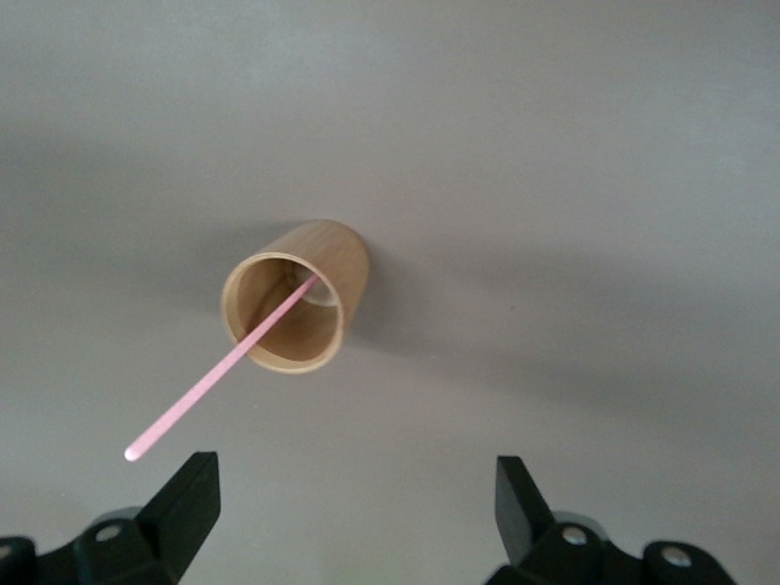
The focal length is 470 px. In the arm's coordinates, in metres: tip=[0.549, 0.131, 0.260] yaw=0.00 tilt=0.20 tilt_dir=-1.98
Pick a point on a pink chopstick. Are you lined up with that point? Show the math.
Pink chopstick: at (196, 393)
Spot straight below the gripper: (401, 274)
Error right in the picture ≈ -0.112 m
Error up in the picture ≈ -0.030 m
Picture right, in the arm's axes = (cos(yaw), sin(yaw)) = (cos(0.00), sin(0.00)) = (1.000, 0.000)
Picture up, in the arm's axes = (-sin(yaw), cos(yaw)) = (0.000, 1.000)
Move = error right × picture right + error up × picture up = -0.112 × (1.000, 0.000) + (-0.030) × (0.000, 1.000) = (-0.112, -0.030) m
Goal = tip + move = (0.549, 0.131) + (-0.112, -0.030) = (0.437, 0.101) m
Length of the move = √((-0.112)² + (-0.030)²) = 0.116 m
Lined up (within 0.02 m)? 0.116 ≥ 0.02, so no
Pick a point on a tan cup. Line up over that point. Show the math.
Tan cup: at (323, 246)
Spot straight below the gripper: (401, 274)
Error right in the picture ≈ -0.049 m
Error up in the picture ≈ 0.041 m
Picture right, in the arm's axes = (cos(yaw), sin(yaw)) = (cos(0.00), sin(0.00)) = (1.000, 0.000)
Picture up, in the arm's axes = (-sin(yaw), cos(yaw)) = (0.000, 1.000)
Move = error right × picture right + error up × picture up = -0.049 × (1.000, 0.000) + 0.041 × (0.000, 1.000) = (-0.049, 0.041) m
Goal = tip + move = (0.549, 0.131) + (-0.049, 0.041) = (0.500, 0.172) m
Length of the move = √((-0.049)² + 0.041²) = 0.064 m
Lined up already (within 0.02 m)? 0.064 ≥ 0.02, so no
